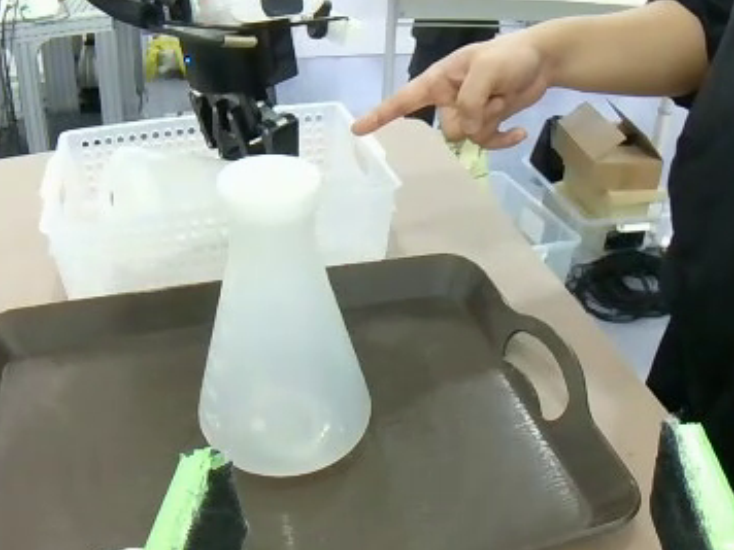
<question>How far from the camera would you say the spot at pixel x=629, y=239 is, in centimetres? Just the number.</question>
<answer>209.5</answer>
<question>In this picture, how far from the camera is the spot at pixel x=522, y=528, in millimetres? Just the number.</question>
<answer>430</answer>
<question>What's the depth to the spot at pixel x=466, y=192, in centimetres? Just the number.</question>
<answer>85.5</answer>
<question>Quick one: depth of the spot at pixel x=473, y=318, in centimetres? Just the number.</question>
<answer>62.6</answer>
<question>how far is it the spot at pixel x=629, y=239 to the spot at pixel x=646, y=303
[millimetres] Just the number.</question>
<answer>195</answer>
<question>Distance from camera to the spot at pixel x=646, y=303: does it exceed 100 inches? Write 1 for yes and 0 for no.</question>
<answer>0</answer>
